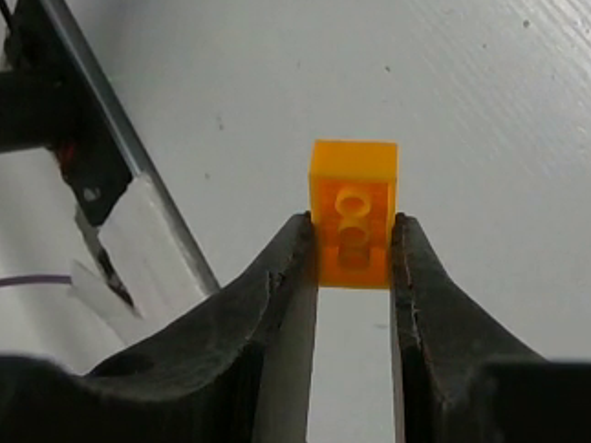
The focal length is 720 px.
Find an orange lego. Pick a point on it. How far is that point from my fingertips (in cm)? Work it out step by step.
Where the fingertips would meet: at (354, 232), depth ≈ 14.9 cm
Orange lego: at (352, 172), depth ≈ 13.0 cm
Forward = object depth - fingertip depth = 13.0 - 14.9 = -1.9 cm
Right of the fingertips ≈ 0.0 cm
Down from the fingertips ≈ -1.3 cm
Total distance = sqrt(forward^2 + right^2 + down^2) = sqrt((-1.9)^2 + 0.0^2 + (-1.3)^2) = 2.3 cm
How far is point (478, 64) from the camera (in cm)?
32.0
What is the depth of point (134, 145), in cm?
52.1
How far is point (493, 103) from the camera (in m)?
0.318
